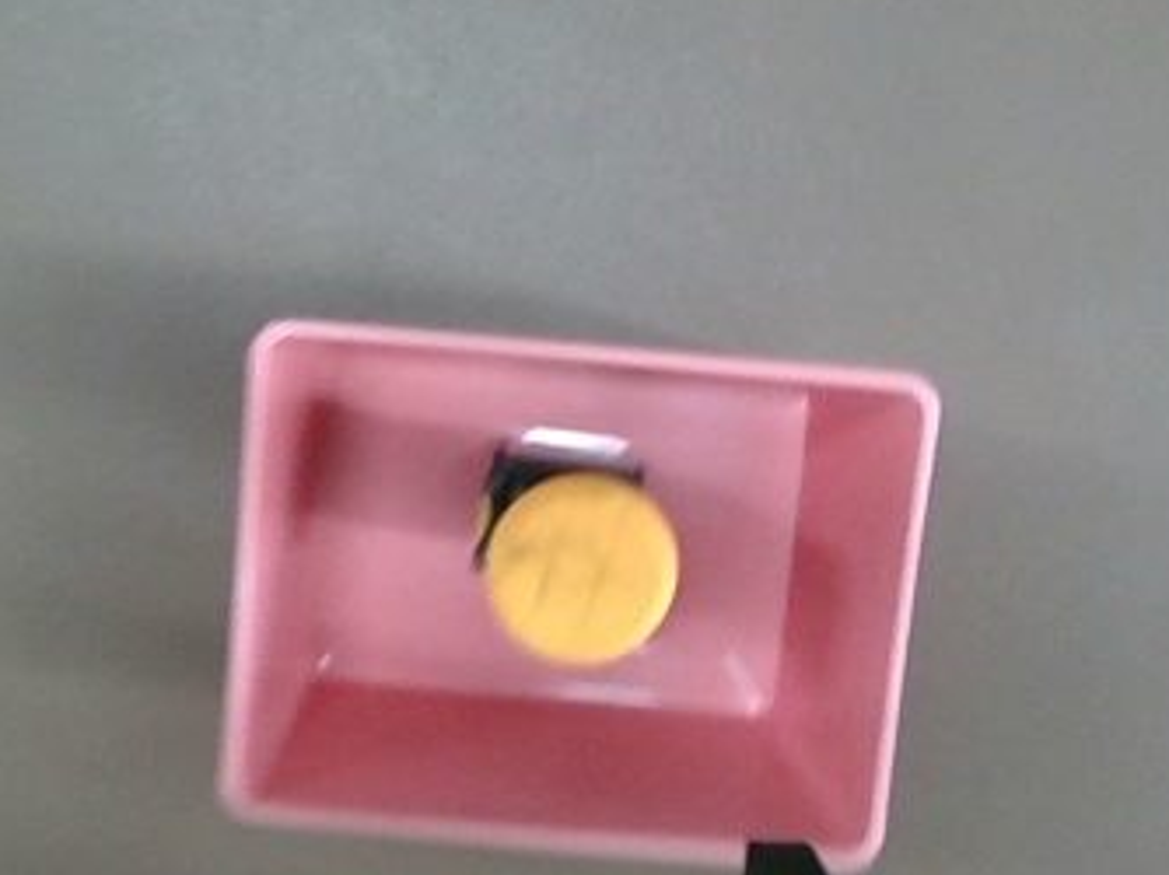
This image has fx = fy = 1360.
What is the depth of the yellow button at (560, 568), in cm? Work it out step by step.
Physical size ≈ 3.9 cm
Edge pixels: (484, 568), (677, 568)
Size in the image = 677 - 484 = 193 px
Depth = focal length × physical size / size in the image = 1360 × 3.9 / 193 = 27.5 cm
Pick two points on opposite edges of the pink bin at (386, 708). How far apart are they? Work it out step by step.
Physical size ≈ 14.6 cm
Edge pixels: (235, 568), (908, 626)
Size in the image = √((908 - 235)² + (626 - 568)²) = 675 px
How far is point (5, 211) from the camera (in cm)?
34.9
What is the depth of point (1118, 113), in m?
0.35
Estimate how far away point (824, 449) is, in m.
0.34
